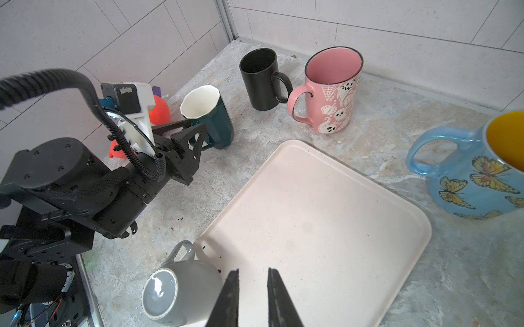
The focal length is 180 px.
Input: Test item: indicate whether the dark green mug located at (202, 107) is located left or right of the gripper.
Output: left
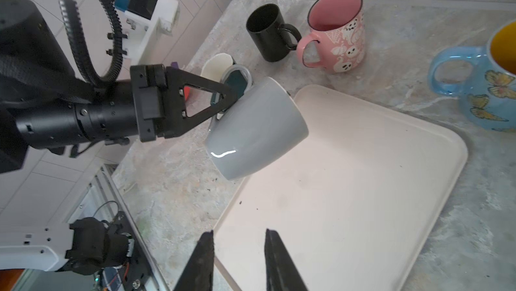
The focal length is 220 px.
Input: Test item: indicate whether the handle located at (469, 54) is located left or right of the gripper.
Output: right
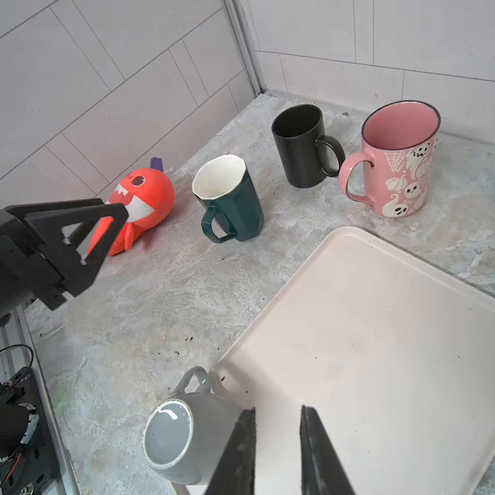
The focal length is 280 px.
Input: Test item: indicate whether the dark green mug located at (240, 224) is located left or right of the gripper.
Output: left
